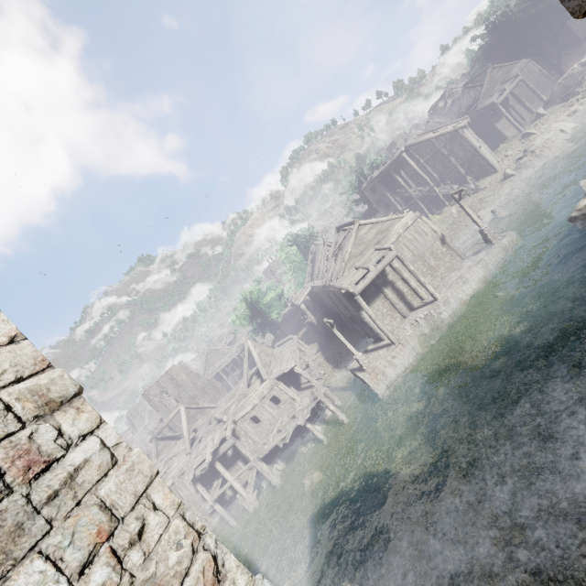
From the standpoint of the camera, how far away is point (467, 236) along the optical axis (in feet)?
92.6

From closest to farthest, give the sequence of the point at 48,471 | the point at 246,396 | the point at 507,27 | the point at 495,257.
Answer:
the point at 48,471 < the point at 495,257 < the point at 246,396 < the point at 507,27

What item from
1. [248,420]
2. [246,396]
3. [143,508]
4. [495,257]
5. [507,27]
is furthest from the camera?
[507,27]

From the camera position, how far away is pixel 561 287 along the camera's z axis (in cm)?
1514

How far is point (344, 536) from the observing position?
539 inches

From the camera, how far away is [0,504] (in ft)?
5.73

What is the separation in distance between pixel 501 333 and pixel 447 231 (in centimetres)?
1922

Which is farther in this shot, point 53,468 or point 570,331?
point 570,331

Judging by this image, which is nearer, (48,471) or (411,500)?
(48,471)

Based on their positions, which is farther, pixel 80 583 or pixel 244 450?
pixel 244 450

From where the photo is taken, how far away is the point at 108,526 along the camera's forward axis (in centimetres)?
210

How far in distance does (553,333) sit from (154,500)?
662 inches

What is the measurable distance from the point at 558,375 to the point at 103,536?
15.1 meters

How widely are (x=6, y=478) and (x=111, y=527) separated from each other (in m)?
0.76

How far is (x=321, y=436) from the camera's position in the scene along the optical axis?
71.6 feet

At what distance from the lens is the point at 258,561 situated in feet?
56.0

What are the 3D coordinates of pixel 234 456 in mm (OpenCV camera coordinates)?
(-4821, 13553, 24297)

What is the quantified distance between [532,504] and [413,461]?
18.2 ft

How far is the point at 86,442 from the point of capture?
236 centimetres

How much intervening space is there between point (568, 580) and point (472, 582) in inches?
101

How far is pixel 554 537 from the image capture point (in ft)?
25.6

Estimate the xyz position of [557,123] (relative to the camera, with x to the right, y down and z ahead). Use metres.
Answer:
(27.54, -17.71, 30.55)

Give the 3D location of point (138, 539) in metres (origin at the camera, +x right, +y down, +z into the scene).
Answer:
(-1.15, 1.84, 2.19)
